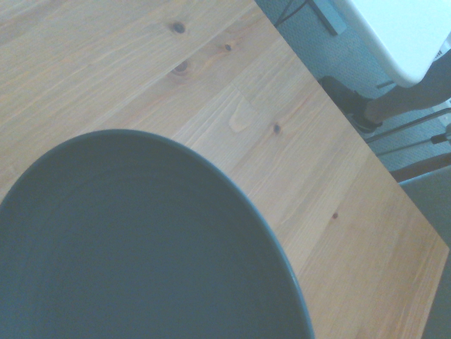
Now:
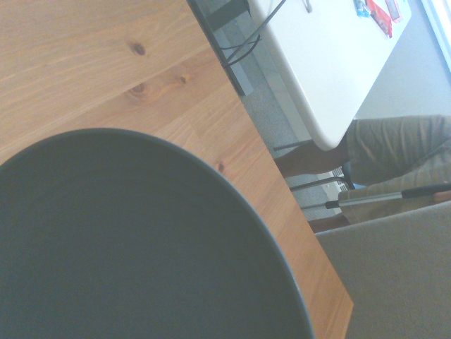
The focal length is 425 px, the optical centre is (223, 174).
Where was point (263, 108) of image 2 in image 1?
[361, 44]
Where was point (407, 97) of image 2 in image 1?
out of view
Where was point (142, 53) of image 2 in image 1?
[182, 30]
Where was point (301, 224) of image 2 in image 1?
[379, 172]
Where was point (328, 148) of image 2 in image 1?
[409, 84]
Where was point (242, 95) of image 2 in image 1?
[335, 35]
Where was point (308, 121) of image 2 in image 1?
[382, 60]
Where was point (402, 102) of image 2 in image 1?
out of view
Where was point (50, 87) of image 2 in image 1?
[96, 84]
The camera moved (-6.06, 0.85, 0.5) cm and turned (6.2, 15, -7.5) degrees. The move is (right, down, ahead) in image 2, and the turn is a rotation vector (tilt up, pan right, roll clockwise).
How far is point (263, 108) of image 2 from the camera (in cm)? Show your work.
Match in image 1: (361, 44)
Lens distortion: small
Without the rotation = (361, 44) rotated by (-6.2, -15, 7.5) degrees = (255, 109)
Parallax in x = 255 - 263 = -8 px, too small to triangulate
Depth by eye ~ 252.0 cm
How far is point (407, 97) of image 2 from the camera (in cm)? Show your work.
Match in image 1: out of view, so can't triangulate
Depth by eye ~ 227.6 cm
